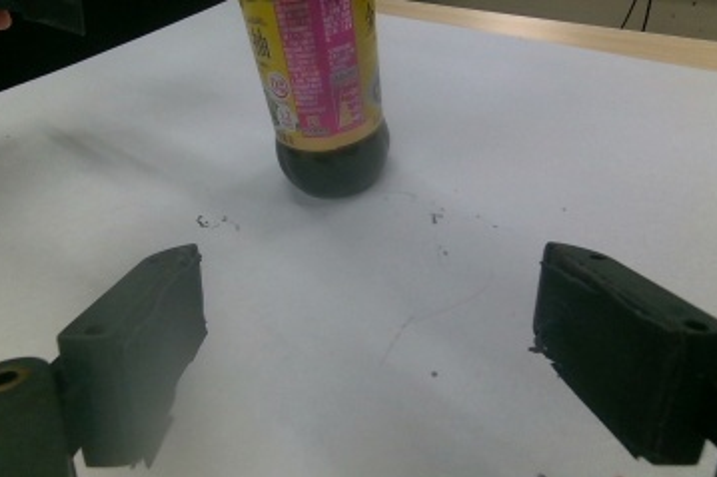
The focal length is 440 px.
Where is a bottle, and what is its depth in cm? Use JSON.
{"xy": [312, 34], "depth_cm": 18.2}
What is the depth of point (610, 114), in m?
0.266
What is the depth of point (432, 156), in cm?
26.2
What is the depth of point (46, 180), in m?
0.310
